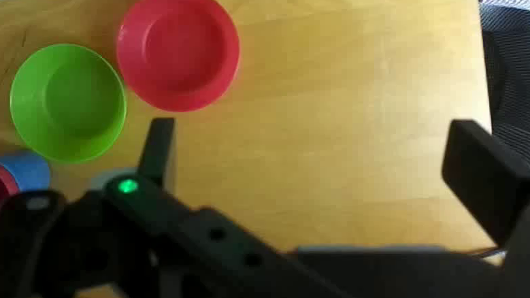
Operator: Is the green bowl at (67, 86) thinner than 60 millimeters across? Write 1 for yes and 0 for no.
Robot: 0
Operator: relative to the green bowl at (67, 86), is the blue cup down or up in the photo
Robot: down
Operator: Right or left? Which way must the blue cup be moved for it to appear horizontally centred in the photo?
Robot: right
